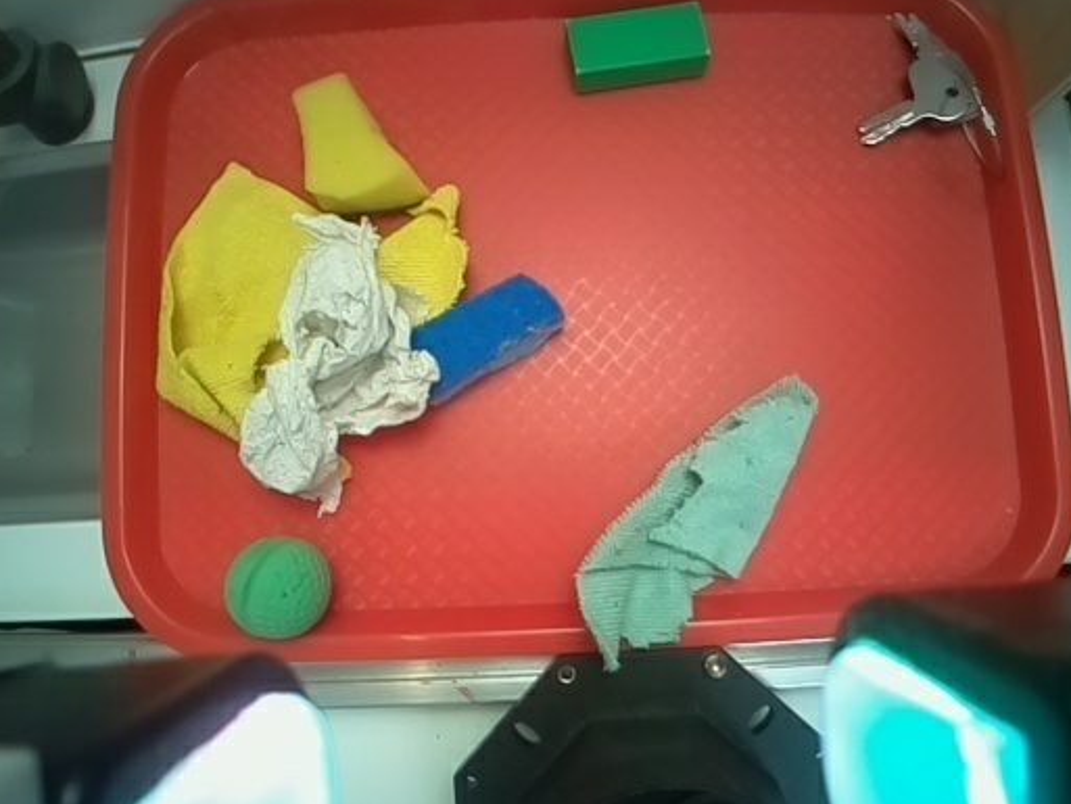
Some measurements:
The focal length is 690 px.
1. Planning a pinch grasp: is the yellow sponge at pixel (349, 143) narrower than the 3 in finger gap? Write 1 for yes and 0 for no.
1
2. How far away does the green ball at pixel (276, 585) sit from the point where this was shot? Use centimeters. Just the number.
27.3
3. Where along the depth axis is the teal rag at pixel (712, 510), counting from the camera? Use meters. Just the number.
0.289
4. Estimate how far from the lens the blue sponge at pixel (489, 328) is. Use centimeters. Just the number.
29.6
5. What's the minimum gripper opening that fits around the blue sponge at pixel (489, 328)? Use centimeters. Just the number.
3.2
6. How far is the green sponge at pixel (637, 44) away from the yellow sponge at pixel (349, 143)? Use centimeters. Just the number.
13.8
